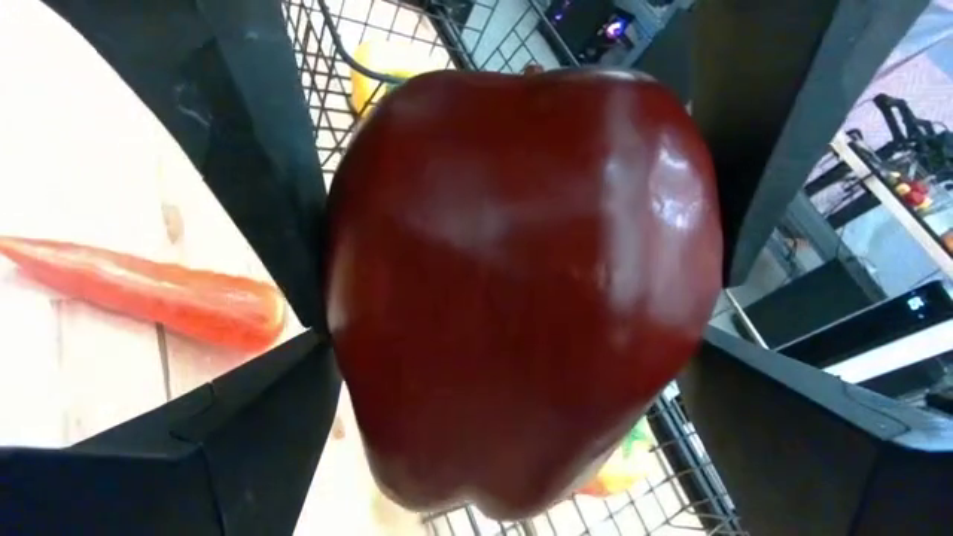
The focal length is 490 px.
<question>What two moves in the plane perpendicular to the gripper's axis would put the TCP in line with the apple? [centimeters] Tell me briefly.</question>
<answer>Correction is 0.4 cm to the left and 3.0 cm up.</answer>
